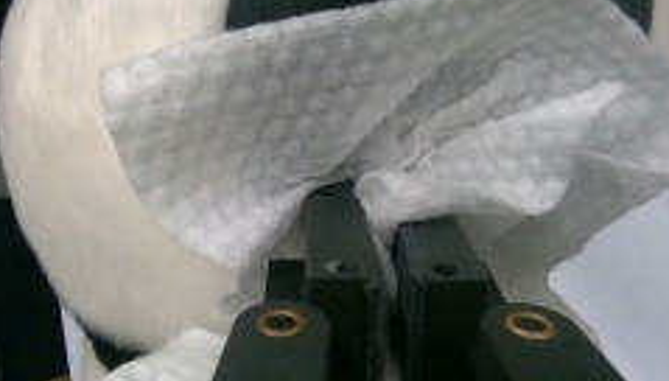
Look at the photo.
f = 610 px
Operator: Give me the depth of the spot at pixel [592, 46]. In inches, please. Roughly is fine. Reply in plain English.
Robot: Looks like 4 inches.
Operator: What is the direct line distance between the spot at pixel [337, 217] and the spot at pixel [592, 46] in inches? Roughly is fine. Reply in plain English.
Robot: 2 inches or so.
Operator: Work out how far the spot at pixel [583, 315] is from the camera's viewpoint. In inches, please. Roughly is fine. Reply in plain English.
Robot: 11 inches from the camera.
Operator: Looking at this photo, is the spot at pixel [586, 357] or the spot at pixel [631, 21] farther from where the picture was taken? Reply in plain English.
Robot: the spot at pixel [631, 21]
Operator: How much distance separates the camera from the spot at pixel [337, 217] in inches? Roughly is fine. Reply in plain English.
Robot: 4 inches.
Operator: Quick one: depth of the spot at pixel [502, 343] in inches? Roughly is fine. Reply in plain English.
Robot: It's roughly 3 inches from the lens.
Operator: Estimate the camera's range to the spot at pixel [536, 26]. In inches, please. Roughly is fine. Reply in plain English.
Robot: The spot at pixel [536, 26] sits about 4 inches away.
